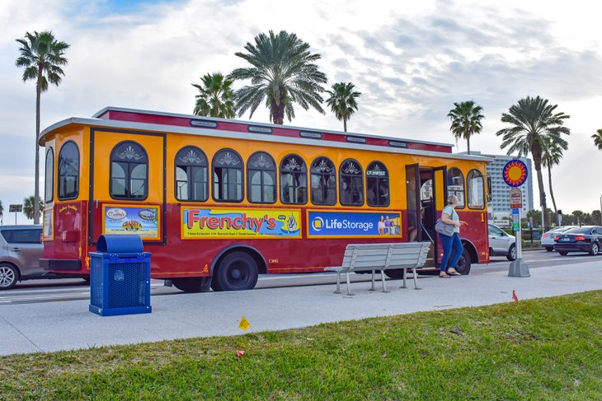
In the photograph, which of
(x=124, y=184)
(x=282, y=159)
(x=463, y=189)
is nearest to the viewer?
(x=124, y=184)

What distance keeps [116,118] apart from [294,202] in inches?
154

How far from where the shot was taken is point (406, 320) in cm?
737

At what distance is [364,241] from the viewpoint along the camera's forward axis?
1376 centimetres

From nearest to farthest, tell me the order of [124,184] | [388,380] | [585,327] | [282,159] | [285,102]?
[388,380]
[585,327]
[124,184]
[282,159]
[285,102]

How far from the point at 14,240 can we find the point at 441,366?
42.1 ft

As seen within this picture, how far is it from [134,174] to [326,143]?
4.32m

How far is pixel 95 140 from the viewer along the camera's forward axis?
10320 mm

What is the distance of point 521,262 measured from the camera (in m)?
14.2

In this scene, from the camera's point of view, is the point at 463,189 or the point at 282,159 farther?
the point at 463,189

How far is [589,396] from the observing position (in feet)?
19.0

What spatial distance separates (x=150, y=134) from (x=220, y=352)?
6.04 meters

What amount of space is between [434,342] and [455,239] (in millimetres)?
8023

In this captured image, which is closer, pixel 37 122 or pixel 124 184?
pixel 124 184

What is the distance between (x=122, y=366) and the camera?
5176 millimetres

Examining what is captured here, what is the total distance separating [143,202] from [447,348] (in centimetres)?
620

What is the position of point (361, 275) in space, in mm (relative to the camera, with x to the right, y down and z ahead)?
(1648, 2040, 16734)

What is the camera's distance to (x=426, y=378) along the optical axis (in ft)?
18.6

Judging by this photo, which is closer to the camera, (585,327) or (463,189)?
(585,327)

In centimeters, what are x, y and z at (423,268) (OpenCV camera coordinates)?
(299, 165, 1505)

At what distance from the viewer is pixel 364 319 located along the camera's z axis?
7457 mm

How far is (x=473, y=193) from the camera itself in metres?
16.0

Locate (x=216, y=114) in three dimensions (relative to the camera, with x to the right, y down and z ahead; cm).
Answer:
(-567, -575, 4128)
